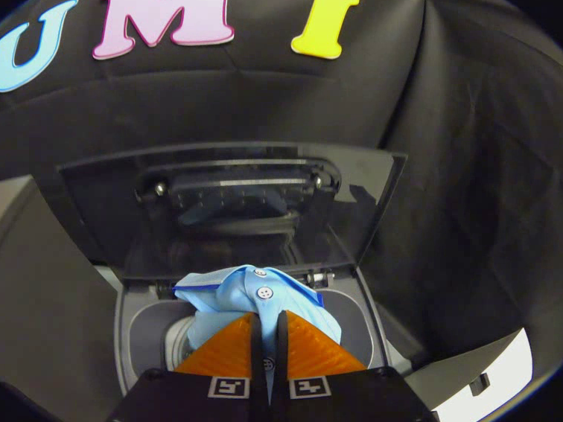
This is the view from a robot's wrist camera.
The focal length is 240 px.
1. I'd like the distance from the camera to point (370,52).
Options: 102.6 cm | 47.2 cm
47.2 cm
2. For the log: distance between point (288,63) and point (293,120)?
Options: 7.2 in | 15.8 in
7.2 in
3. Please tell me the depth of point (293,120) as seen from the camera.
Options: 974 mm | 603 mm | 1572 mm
603 mm
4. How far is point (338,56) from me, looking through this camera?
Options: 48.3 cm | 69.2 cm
48.3 cm
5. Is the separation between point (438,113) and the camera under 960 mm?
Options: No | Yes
Yes
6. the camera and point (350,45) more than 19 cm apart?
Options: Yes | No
Yes
